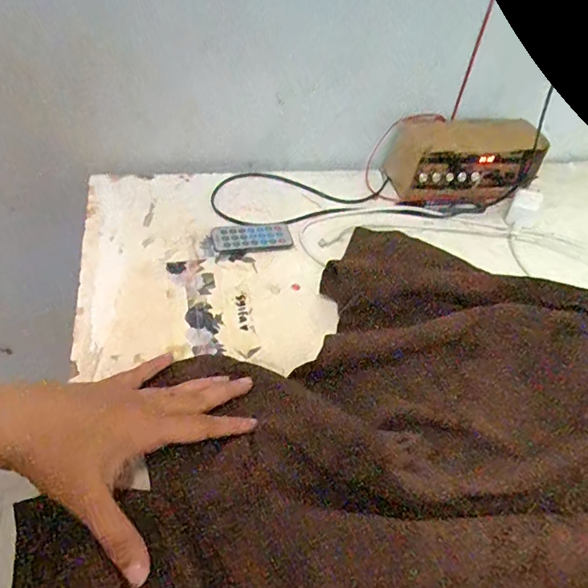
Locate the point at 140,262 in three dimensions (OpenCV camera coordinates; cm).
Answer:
(-15.5, -3.2, 50.2)

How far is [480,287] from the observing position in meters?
0.464

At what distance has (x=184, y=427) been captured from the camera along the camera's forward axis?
1.160 feet

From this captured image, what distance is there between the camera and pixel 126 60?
1.262 ft

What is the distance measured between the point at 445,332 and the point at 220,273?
226 mm

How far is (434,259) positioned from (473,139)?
252mm

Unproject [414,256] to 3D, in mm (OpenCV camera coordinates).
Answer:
(119, -37, 486)

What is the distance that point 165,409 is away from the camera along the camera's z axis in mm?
360

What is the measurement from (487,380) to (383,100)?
467 millimetres

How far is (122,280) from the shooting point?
48.5 centimetres

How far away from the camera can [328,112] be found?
2.153ft

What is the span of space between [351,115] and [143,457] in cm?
54.0

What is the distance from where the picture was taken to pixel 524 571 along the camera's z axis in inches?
12.00

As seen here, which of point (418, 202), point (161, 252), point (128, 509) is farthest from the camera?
point (418, 202)

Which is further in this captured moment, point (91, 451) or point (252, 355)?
point (252, 355)

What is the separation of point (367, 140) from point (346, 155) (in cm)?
4.0

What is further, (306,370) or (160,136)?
(160,136)

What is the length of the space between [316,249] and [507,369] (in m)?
0.229

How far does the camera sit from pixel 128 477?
12.57 inches

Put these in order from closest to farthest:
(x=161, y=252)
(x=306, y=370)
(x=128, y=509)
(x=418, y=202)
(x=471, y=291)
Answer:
(x=128, y=509)
(x=306, y=370)
(x=471, y=291)
(x=161, y=252)
(x=418, y=202)

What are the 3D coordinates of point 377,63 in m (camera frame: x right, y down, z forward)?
(0.112, -0.310, 0.664)

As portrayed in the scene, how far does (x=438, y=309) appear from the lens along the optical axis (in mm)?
436
